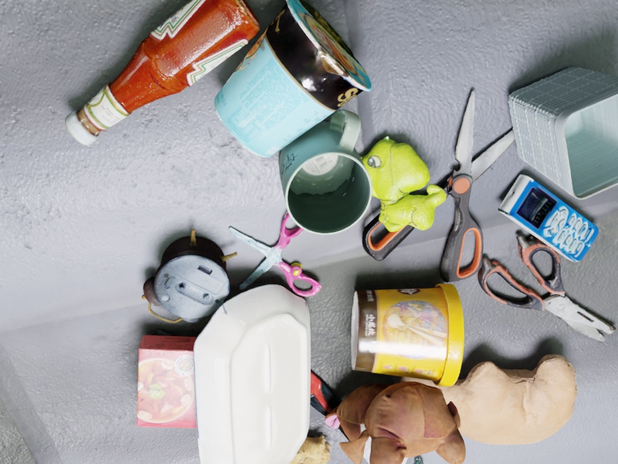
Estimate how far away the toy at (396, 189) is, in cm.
67.3
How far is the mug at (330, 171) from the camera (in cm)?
63.1
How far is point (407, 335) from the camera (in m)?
0.690
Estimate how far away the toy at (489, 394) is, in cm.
83.7
